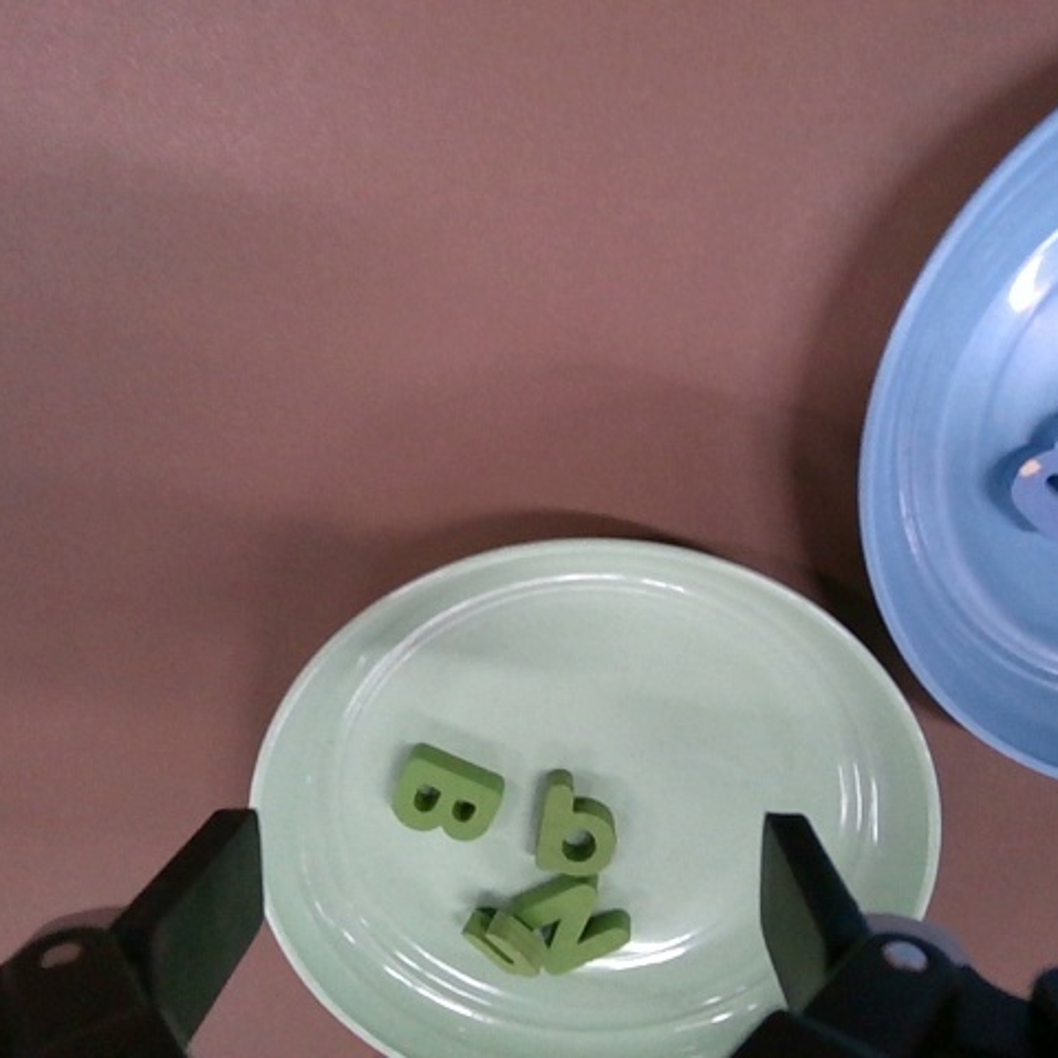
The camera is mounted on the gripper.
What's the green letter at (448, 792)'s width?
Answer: 3.0 centimeters.
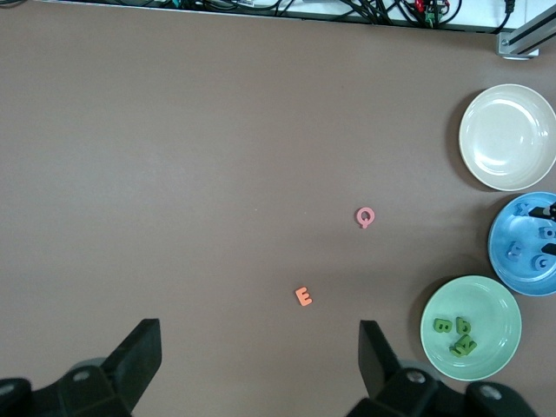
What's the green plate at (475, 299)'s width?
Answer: 19.8 centimeters.
